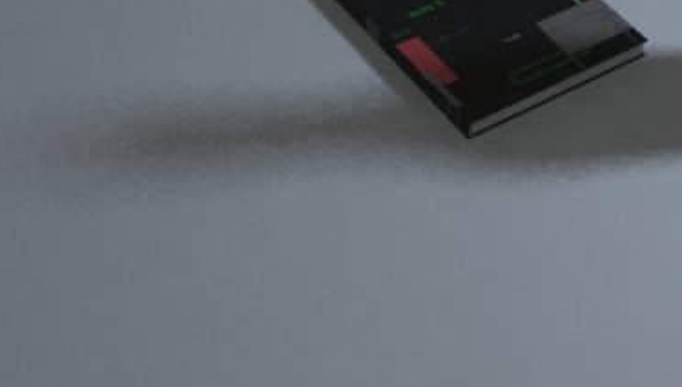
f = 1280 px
Prompt: Compute the depth of the spot at pixel (511, 53) in camera coordinates.
Response: Approximately 30.2 inches

Prompt: How much distance separates the camera from the book at pixel (469, 6)?
Response: Approximately 31.4 inches

Prompt: depth from camera for the spot at pixel (175, 73)
Response: Approximately 30.8 inches

Prompt: Along the viewing direction, how far away is the spot at pixel (113, 84)?
Response: Approximately 30.6 inches

Prompt: distance from camera to the spot at pixel (529, 97)?
Response: Approximately 29.4 inches

Prompt: Straight-line distance, the spot at pixel (205, 198) to the book at pixel (469, 6)?
Response: Approximately 8.3 inches

Prompt: How much distance separates the camera from the spot at pixel (453, 88)?
Response: Approximately 29.5 inches

